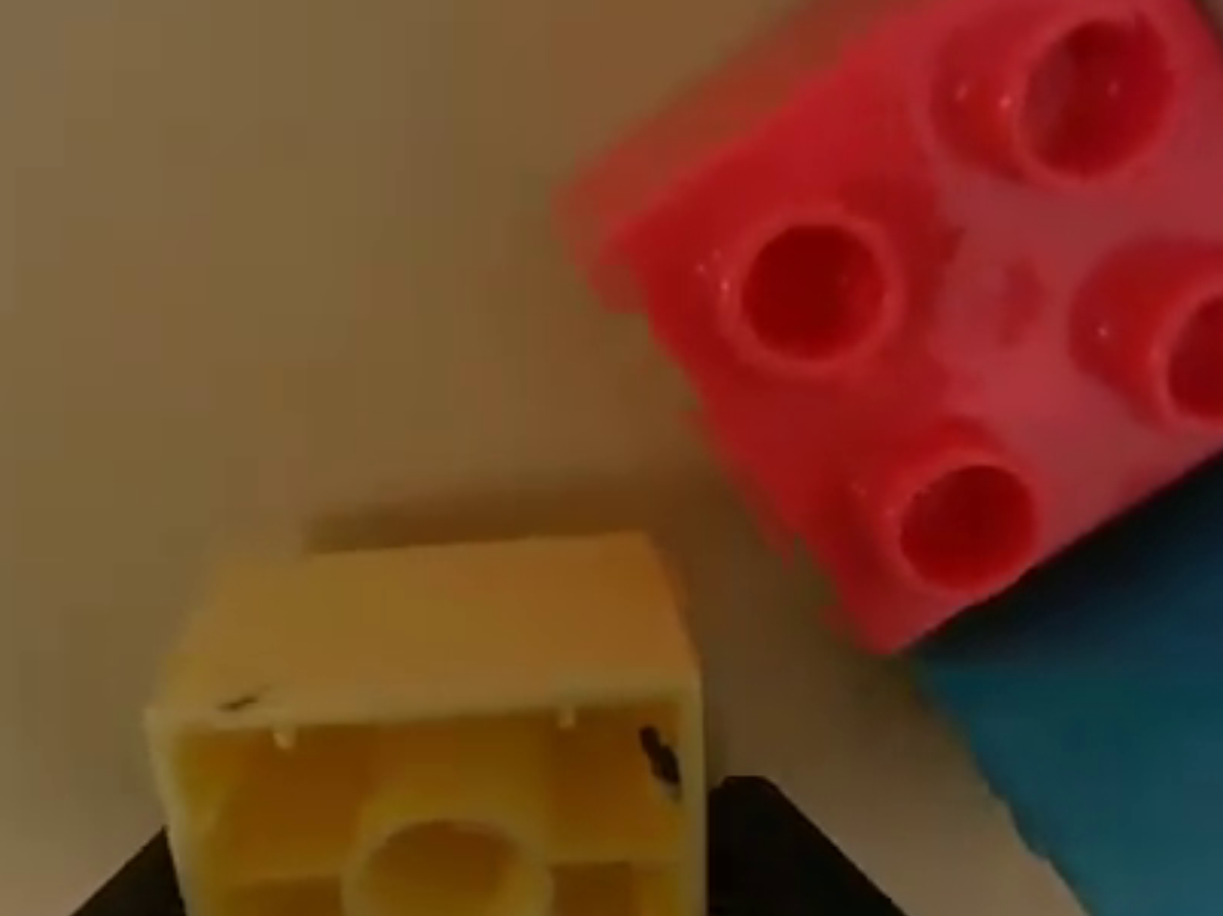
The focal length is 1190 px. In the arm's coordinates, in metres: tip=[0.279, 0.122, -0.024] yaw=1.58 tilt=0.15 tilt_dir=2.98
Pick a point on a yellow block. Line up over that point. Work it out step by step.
Yellow block: at (457, 853)
Going straight down, the gripper lands at: (485, 853)
Gap right in the picture ≈ -0.002 m
Gap up in the picture ≈ 0.013 m
Picture right, in the arm's axes = (cos(yaw), sin(yaw)) = (cos(1.58), sin(1.58)) = (-0.009, 1.000)
Picture up, in the arm's axes = (-sin(yaw), cos(yaw)) = (-1.000, -0.009)
Move = gap right × picture right + gap up × picture up = -0.002 × (-0.009, 1.000) + 0.013 × (-1.000, -0.009) = (-0.013, -0.002) m
Goal = tip + move = (0.279, 0.122) + (-0.013, -0.002) = (0.266, 0.120) m
Length of the move = √((-0.013)² + (-0.002)²) = 0.013 m
Already lined up (within 0.02 m)? 0.013 < 0.02, so yes
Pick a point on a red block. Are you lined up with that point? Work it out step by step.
Red block: at (999, 244)
Going straight down, the gripper lands at: (485, 853)
Gap right in the picture ≈ 0.027 m
Gap up in the picture ≈ 0.052 m
Picture right, in the arm's axes = (cos(yaw), sin(yaw)) = (cos(1.58), sin(1.58)) = (-0.009, 1.000)
Picture up, in the arm's axes = (-sin(yaw), cos(yaw)) = (-1.000, -0.009)
Move = gap right × picture right + gap up × picture up = 0.027 × (-0.009, 1.000) + 0.052 × (-1.000, -0.009) = (-0.052, 0.027) m
Goal = tip + move = (0.279, 0.122) + (-0.052, 0.027) = (0.227, 0.149) m
Length of the move = √((-0.052)² + 0.027²) = 0.059 m
Lined up (within 0.02 m)? 0.059 ≥ 0.02, so no
